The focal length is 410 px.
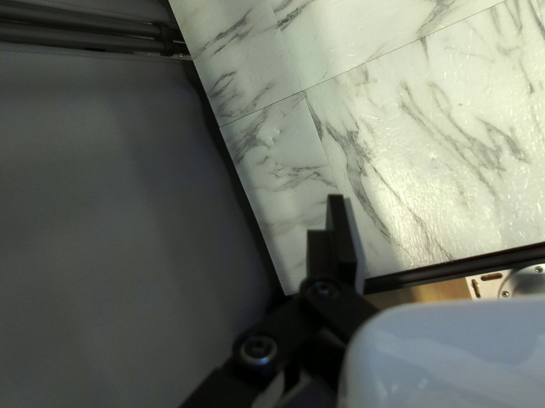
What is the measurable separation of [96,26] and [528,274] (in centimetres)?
64.6

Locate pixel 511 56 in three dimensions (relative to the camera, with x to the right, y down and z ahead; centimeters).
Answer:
(29.3, -18.1, 49.1)

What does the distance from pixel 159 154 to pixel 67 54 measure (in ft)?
0.53

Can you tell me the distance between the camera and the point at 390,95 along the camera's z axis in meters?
0.56

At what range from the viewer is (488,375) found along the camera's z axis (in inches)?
2.45

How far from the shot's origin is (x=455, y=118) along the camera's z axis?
535 mm

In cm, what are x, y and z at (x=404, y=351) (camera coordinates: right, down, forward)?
(2.2, 2.5, 6.8)

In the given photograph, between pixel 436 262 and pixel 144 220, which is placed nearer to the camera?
pixel 144 220

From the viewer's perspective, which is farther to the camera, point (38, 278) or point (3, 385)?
point (38, 278)

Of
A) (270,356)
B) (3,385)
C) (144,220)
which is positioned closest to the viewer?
(270,356)

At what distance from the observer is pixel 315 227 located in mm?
658

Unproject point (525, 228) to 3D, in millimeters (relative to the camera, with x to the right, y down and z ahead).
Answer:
(340, 33, 533)

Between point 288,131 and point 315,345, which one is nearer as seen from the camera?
point 315,345

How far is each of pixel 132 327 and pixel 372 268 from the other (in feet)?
1.18

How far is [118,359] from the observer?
445 millimetres

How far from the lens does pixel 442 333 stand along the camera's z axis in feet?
0.23

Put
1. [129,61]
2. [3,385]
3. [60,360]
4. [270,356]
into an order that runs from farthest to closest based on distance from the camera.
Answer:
[129,61], [60,360], [3,385], [270,356]

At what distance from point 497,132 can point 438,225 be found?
147 mm

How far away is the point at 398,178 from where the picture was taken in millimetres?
585

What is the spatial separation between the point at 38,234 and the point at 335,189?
395mm

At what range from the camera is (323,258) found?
119mm

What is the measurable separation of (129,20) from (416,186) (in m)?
0.47

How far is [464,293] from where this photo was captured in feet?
1.92
